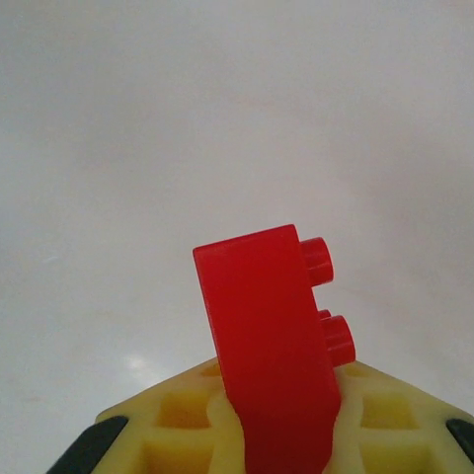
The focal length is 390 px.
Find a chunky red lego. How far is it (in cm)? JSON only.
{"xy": [279, 348], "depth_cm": 6.7}
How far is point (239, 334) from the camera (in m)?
0.070
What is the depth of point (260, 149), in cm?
20.3
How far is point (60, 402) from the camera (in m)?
0.199
